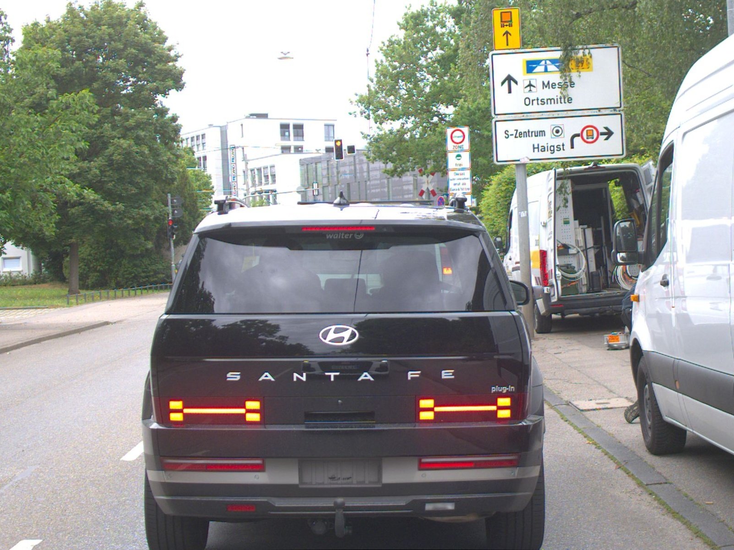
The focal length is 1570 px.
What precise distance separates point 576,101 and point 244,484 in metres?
18.0

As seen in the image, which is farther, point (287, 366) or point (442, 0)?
point (442, 0)

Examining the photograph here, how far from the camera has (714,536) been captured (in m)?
8.11

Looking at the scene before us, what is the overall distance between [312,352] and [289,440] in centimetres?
39

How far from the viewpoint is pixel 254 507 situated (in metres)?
6.65

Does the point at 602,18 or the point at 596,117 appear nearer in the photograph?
the point at 596,117

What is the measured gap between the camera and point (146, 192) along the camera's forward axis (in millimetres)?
60725

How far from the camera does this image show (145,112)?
196ft

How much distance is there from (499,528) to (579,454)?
4.47 metres

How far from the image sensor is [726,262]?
27.1ft

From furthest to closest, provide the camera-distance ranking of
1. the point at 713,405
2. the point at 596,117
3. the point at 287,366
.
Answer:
the point at 596,117 > the point at 713,405 > the point at 287,366

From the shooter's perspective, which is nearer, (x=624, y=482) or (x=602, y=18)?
(x=624, y=482)

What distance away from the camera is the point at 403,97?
208 feet

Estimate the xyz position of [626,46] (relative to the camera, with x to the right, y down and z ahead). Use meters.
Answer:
(3.93, -3.44, 23.72)

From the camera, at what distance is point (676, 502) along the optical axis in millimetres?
9135

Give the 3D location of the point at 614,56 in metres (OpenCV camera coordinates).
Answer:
(3.76, -3.30, 23.76)

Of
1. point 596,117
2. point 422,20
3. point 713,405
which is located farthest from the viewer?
point 422,20

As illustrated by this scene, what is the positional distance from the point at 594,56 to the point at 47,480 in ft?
50.1

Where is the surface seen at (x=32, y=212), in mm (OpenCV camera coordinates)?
(-7825, -1451, 36915)

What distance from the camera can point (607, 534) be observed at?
27.3 feet

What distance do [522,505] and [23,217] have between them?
1242 inches

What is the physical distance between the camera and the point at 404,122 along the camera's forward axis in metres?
63.2

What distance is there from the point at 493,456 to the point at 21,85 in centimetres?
3140
